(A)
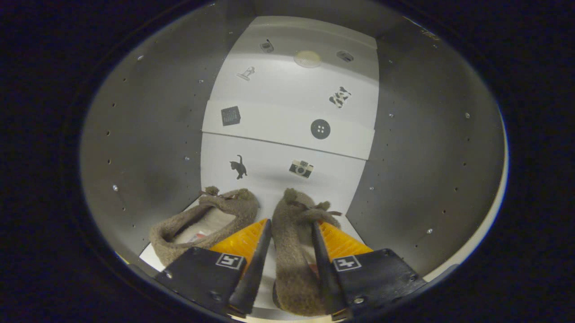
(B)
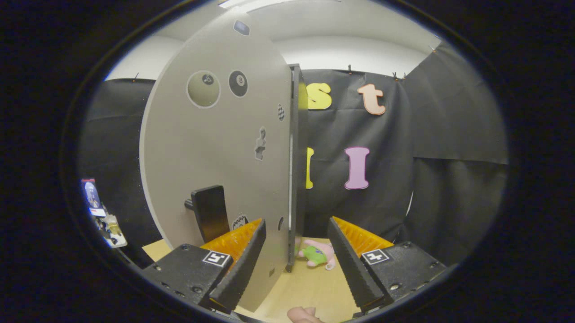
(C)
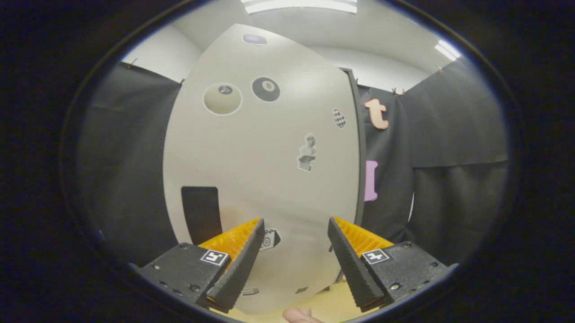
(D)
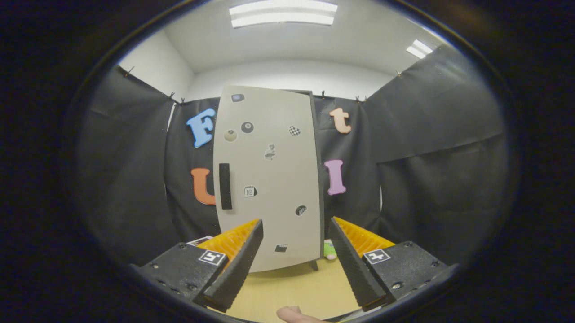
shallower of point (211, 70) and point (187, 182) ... Point (187, 182).
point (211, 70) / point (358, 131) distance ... 2.15 m.
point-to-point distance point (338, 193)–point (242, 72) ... 1.92 m.
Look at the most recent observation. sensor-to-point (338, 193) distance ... 1.14 m.
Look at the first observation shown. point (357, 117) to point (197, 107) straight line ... 0.31 m.
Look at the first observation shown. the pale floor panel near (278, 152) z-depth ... 0.27 m.
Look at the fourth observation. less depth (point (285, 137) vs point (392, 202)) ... Point (285, 137).
